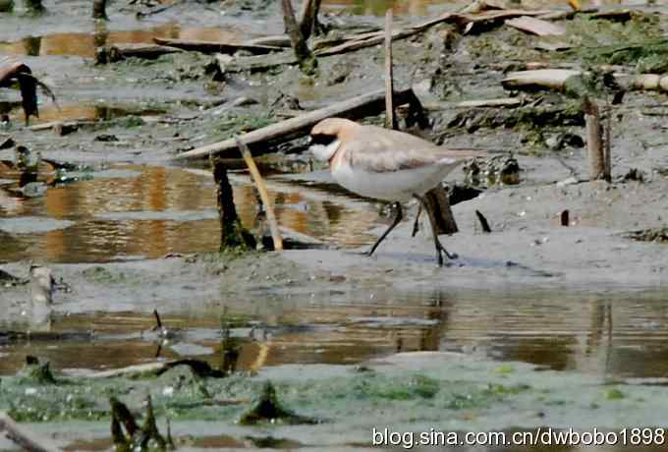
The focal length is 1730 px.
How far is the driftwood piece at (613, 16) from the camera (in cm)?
1550.8
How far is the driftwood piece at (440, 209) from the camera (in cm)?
943.8
